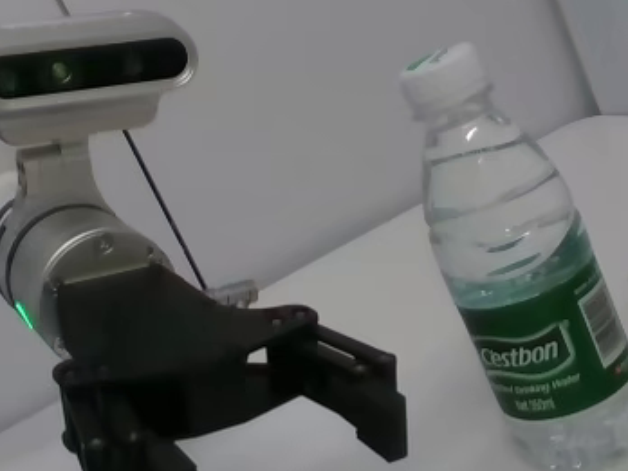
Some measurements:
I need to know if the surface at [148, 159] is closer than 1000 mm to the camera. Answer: yes
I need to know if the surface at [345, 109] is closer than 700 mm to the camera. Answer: no
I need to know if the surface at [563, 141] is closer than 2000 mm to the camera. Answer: yes
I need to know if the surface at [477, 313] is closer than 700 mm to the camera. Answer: yes
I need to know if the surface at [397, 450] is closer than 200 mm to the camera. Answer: no
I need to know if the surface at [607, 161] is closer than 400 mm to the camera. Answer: no
